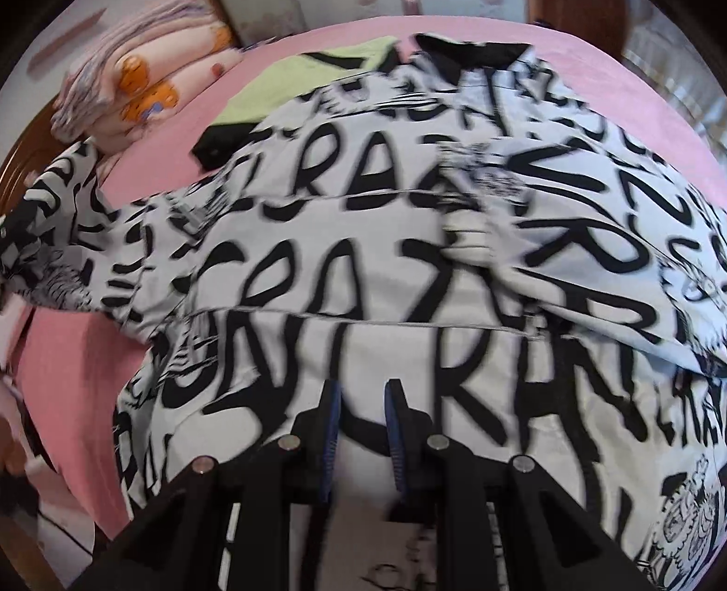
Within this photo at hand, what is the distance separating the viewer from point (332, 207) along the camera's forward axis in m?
0.214

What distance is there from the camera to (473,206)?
17.7 centimetres

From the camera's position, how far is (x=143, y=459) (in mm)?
152

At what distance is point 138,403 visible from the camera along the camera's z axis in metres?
0.165

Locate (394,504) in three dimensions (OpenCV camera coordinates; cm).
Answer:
(1.4, 8.9, 9.8)

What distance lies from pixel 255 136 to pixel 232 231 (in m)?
0.141

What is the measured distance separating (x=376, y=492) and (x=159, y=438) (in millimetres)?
164

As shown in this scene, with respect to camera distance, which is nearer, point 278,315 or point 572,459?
point 572,459

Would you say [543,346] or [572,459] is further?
[543,346]

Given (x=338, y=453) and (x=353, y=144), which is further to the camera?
(x=353, y=144)

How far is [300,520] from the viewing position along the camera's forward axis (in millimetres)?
103

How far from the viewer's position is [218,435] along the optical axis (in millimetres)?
135

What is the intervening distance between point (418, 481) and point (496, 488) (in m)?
0.023

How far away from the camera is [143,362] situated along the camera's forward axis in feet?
0.592

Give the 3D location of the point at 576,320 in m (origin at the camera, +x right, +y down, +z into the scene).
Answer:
(0.130, 0.013, 0.137)

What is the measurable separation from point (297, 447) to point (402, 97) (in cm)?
31.7

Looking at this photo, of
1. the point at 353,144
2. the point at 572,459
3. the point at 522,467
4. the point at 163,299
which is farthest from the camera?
the point at 353,144

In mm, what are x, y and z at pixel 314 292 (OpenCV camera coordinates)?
(-33, -2, 187)

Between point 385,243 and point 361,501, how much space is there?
0.509 feet

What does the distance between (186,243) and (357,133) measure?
19.1cm

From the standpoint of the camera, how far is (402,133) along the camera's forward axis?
9.47 inches

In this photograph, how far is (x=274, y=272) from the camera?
0.655ft

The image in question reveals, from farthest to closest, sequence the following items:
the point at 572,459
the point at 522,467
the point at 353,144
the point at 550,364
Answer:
the point at 353,144, the point at 550,364, the point at 572,459, the point at 522,467
